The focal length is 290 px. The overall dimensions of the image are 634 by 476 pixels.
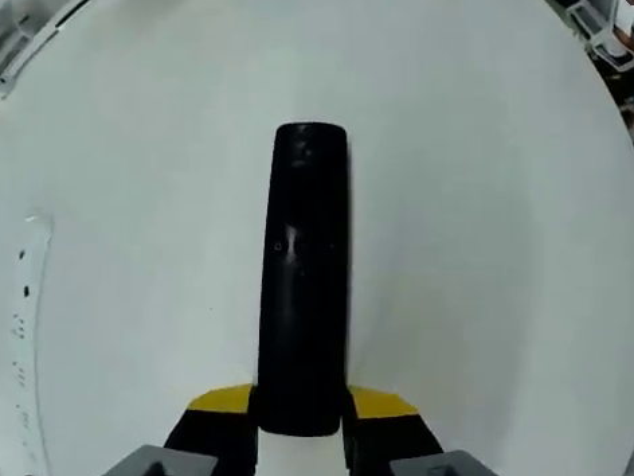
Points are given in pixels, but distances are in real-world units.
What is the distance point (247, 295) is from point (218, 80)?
0.485ft

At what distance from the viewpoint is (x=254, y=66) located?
171 mm

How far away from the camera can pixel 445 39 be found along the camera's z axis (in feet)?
0.59

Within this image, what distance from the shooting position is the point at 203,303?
0.13 metres

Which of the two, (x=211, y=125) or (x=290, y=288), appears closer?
(x=290, y=288)

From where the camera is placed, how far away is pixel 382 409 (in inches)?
3.17

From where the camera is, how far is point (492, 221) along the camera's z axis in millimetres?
141

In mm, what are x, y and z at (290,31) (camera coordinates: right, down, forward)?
(-19, -164, 181)

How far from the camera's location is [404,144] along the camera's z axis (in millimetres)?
153

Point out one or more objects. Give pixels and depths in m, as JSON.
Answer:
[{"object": "white table", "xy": [507, 235], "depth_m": 0.139}, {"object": "long black remote control", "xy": [305, 262], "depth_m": 0.114}]

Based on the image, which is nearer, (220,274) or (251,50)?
(220,274)

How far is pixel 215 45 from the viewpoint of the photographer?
0.18m

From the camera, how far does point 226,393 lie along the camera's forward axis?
9.1 centimetres

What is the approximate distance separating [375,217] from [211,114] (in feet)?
0.39

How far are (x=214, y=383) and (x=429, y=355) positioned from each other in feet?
0.35

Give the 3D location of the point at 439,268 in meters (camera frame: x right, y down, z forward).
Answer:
(0.063, 0.015, 0.135)

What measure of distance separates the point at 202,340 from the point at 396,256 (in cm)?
10.7
